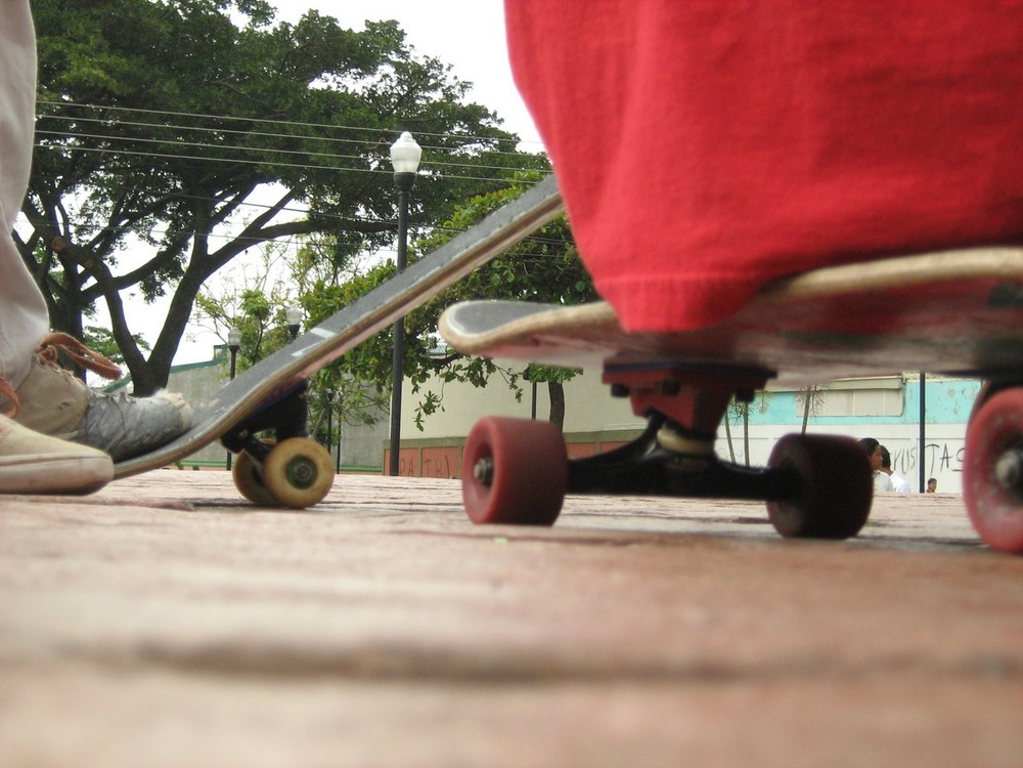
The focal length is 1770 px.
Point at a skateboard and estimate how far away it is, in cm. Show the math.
Position in the image: (319, 348)
Endpoints: (117, 477), (552, 176)
Size in pixels = √((552 − 117)² + (477 − 176)²) = 529 px
Real size ≈ 62.0 cm
Distance = focal length × real size ÷ size in pixels = 1770 × 62.0 ÷ 529 = 207.4 cm
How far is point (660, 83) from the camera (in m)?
1.756
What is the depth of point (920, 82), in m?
1.720
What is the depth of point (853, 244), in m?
1.718
